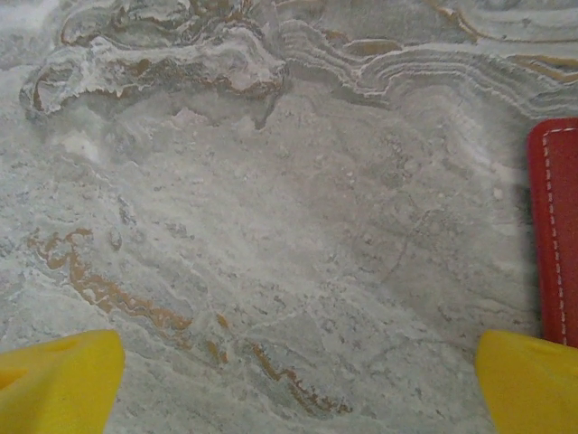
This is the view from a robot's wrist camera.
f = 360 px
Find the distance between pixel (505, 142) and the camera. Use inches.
Close to 3.9 in.
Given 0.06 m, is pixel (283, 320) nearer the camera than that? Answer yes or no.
No.
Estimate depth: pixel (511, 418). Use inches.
Around 3.1 in.
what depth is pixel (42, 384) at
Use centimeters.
6.6 cm, roughly.
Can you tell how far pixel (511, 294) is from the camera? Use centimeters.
The depth is 9.4 cm.
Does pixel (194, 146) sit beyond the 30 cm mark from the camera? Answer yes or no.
No.
